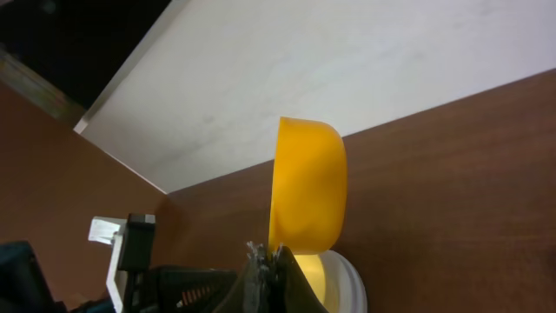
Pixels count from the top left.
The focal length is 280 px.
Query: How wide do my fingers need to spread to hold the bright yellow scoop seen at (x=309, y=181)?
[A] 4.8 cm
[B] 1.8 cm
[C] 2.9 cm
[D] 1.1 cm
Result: C
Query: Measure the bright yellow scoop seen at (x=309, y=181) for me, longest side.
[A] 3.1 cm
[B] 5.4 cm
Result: B
